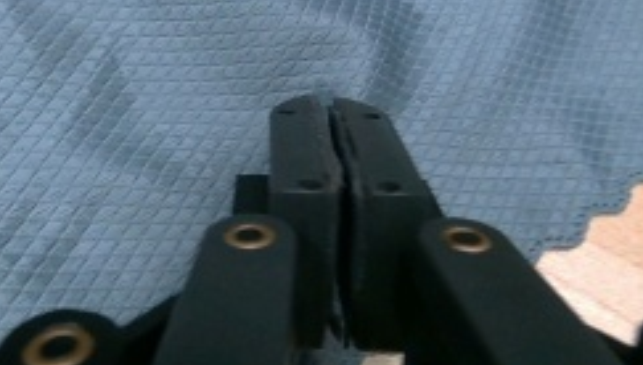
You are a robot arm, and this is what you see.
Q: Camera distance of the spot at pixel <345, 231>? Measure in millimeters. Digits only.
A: 83
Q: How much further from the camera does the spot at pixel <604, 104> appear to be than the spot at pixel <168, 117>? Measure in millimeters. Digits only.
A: 33
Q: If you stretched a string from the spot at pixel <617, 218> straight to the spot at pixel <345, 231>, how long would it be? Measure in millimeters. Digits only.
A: 66
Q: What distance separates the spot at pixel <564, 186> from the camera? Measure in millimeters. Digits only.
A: 120
